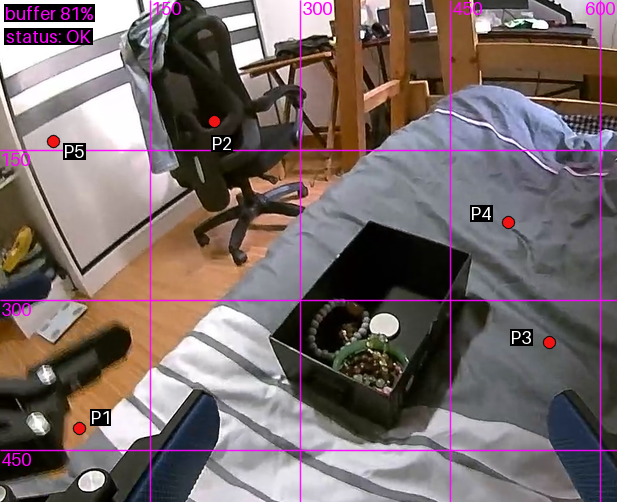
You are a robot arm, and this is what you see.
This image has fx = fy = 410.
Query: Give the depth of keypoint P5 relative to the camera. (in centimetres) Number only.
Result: 165.2
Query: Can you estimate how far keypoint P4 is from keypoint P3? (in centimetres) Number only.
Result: 20.2
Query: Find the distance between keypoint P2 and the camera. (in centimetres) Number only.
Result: 151.7
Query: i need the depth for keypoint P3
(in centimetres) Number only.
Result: 31.9
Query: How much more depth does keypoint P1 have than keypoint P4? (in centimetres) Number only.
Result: 67.9
